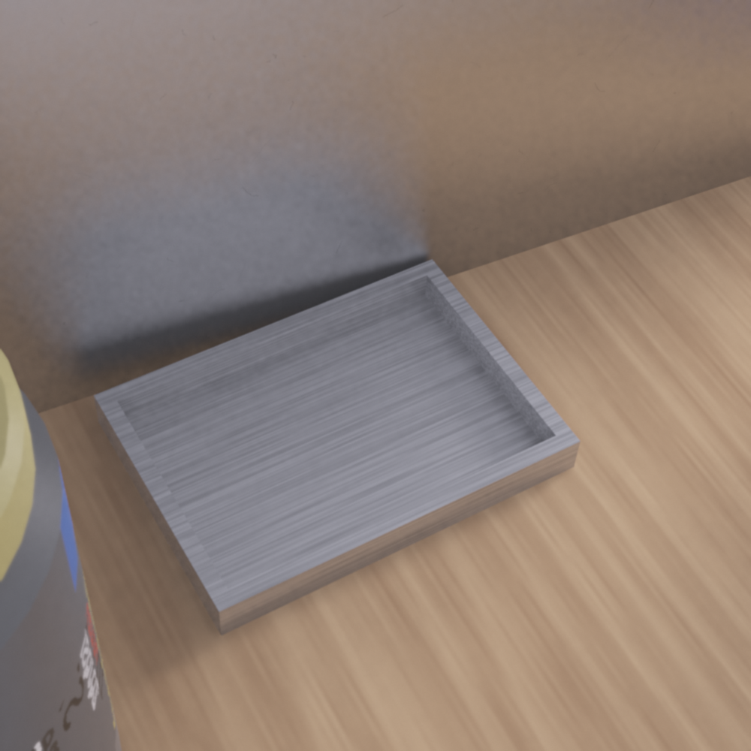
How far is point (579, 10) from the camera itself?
357 millimetres

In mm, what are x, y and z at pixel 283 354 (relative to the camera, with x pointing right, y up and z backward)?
(-25, 6, -388)

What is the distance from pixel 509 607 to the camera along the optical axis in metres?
0.346

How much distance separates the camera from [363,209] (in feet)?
1.231

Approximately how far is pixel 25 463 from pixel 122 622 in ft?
0.436

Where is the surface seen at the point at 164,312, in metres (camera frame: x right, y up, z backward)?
(-0.054, 0.016, -0.370)

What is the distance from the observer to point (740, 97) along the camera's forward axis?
41.2 centimetres

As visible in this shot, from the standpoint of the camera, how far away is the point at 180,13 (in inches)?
11.95

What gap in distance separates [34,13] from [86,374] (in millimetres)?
112

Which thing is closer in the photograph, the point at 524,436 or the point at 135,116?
the point at 135,116

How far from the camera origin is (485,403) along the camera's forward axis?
1.250 ft

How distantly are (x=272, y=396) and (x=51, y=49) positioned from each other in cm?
11.7

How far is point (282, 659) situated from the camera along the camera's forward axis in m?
0.335

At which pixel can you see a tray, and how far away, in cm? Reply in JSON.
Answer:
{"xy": [331, 441], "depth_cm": 37.1}

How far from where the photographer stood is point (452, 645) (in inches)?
13.36

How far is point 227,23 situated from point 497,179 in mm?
105

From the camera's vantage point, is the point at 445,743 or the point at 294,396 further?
the point at 294,396

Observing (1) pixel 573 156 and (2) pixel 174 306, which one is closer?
(2) pixel 174 306
